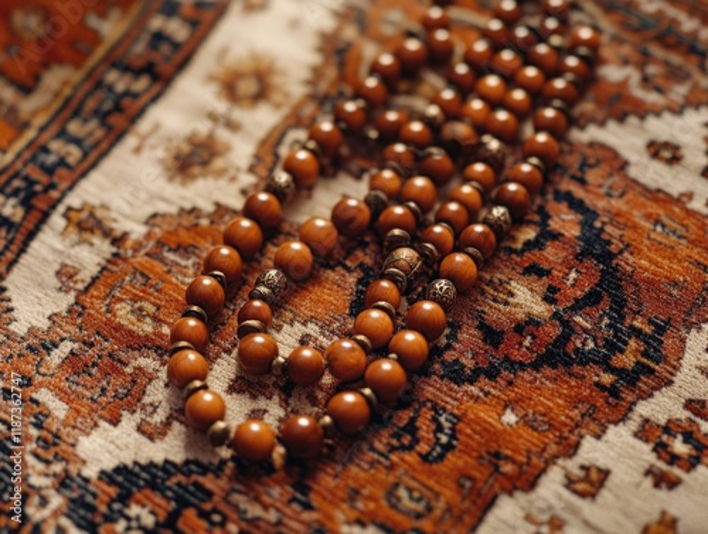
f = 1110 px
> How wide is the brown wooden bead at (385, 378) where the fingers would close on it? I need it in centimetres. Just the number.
1.0
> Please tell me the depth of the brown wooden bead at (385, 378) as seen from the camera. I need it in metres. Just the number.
0.252
